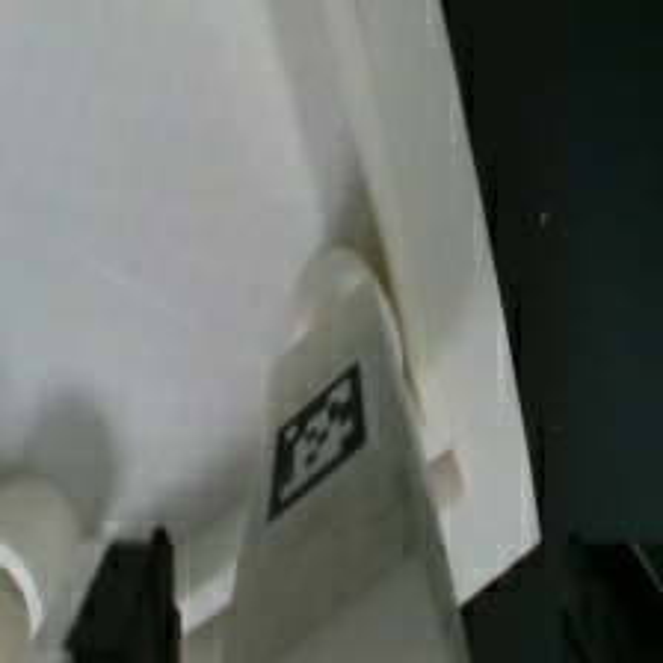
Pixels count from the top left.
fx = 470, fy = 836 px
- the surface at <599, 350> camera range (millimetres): 173
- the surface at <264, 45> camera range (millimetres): 145
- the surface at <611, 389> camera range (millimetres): 176
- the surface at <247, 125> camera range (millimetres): 148
